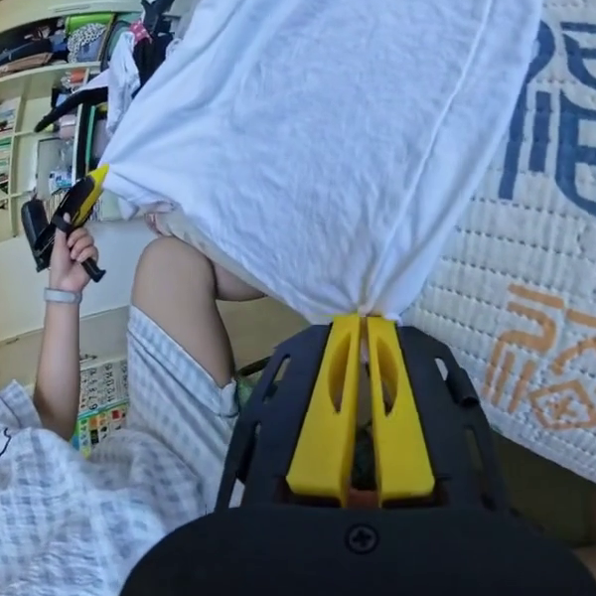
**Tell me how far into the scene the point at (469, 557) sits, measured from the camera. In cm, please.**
The range from the camera to the point at (469, 557) is 3.0 centimeters.

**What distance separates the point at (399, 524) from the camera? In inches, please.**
Looking through the camera, the point at (399, 524) is about 1.6 inches away.

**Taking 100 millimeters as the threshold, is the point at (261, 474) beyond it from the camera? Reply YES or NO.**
NO.

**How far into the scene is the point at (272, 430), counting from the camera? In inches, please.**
The point at (272, 430) is at a depth of 2.9 inches.

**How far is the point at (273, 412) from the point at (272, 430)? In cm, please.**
The straight-line distance between the point at (273, 412) and the point at (272, 430) is 0.6 centimeters.

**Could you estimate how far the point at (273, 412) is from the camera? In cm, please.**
The estimated depth of the point at (273, 412) from the camera is 7.8 centimeters.

